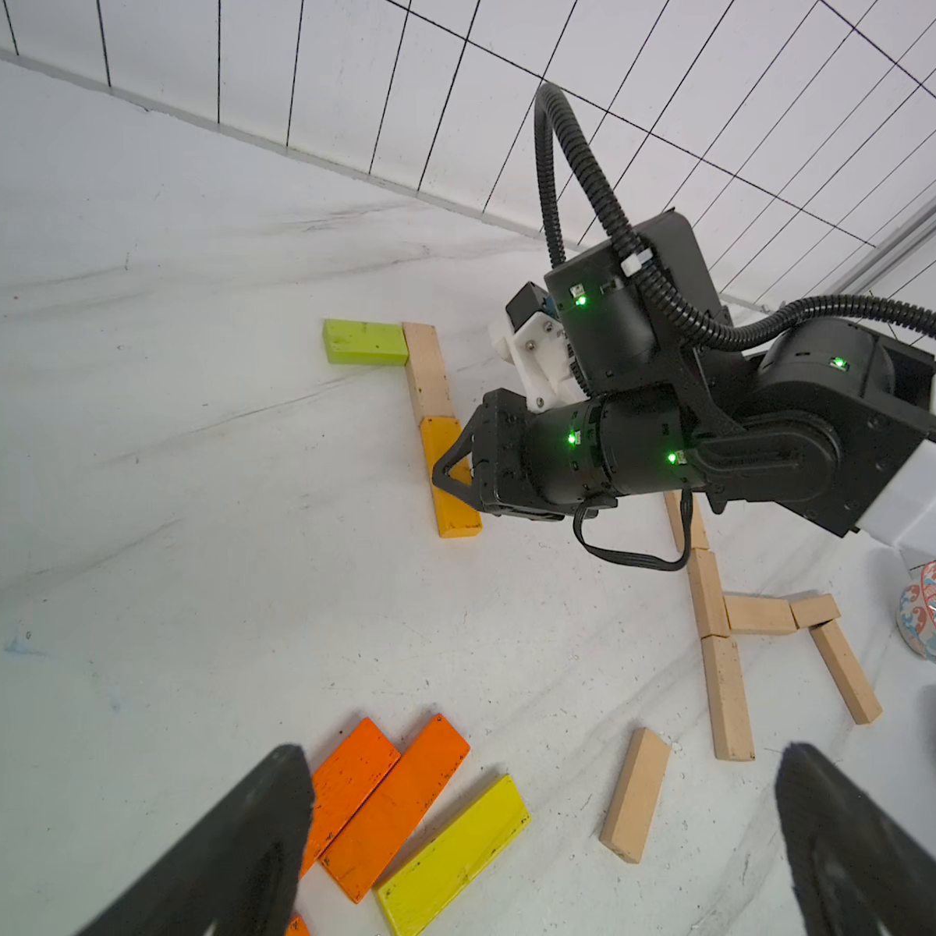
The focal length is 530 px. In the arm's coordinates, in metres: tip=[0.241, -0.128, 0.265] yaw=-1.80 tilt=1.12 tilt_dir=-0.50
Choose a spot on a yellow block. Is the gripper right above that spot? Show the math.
Yellow block: at (468, 846)
Going straight down, the gripper lands at: (300, 813)
Offset right in the picture: about 0.091 m
Offset up in the picture: about -0.014 m
Picture right, in the arm's axes = (cos(yaw), sin(yaw)) = (cos(-1.80), sin(-1.80)) = (-0.227, -0.974)
Picture up, in the arm's axes = (-sin(yaw), cos(yaw)) = (0.974, -0.227)
Move = offset right * picture right + offset up * picture up = 0.091 * (-0.227, -0.974) + (-0.014) * (0.974, -0.227) = (-0.034, -0.085) m
Goal = tip + move = (0.241, -0.128) + (-0.034, -0.085) = (0.207, -0.213) m
Distance to move = sqrt((-0.034)^2 + (-0.085)^2) = 0.092 m
Lined up (within 0.02 m)? 0.092 >= 0.02, so no
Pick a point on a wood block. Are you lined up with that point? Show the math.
Wood block: at (634, 804)
Going straight down, the gripper lands at: (300, 813)
Offset right in the picture: about 0.208 m
Offset up in the picture: about 0.008 m
Picture right, in the arm's axes = (cos(yaw), sin(yaw)) = (cos(-1.80), sin(-1.80)) = (-0.227, -0.974)
Picture up, in the arm's axes = (-sin(yaw), cos(yaw)) = (0.974, -0.227)
Move = offset right * picture right + offset up * picture up = 0.208 * (-0.227, -0.974) + 0.008 * (0.974, -0.227) = (-0.039, -0.204) m
Goal = tip + move = (0.241, -0.128) + (-0.039, -0.204) = (0.202, -0.332) m
Distance to move = sqrt((-0.039)^2 + (-0.204)^2) = 0.208 m
Lined up (within 0.02 m)? 0.208 >= 0.02, so no
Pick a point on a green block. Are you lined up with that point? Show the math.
Green block: at (359, 342)
Going straight down, the gripper lands at: (300, 813)
Offset right in the picture: about -0.028 m (measured parallel to the ground, though from here the point appears right of the landing spot)
Offset up in the picture: about 0.290 m
Picture right, in the arm's axes = (cos(yaw), sin(yaw)) = (cos(-1.80), sin(-1.80)) = (-0.227, -0.974)
Picture up, in the arm's axes = (-sin(yaw), cos(yaw)) = (0.974, -0.227)
Move = offset right * picture right + offset up * picture up = -0.028 * (-0.227, -0.974) + 0.290 * (0.974, -0.227) = (0.289, -0.039) m
Goal = tip + move = (0.241, -0.128) + (0.289, -0.039) = (0.530, -0.167) m
Distance to move = sqrt(0.289^2 + (-0.039)^2) = 0.292 m
Lined up (within 0.02 m)? 0.292 >= 0.02, so no
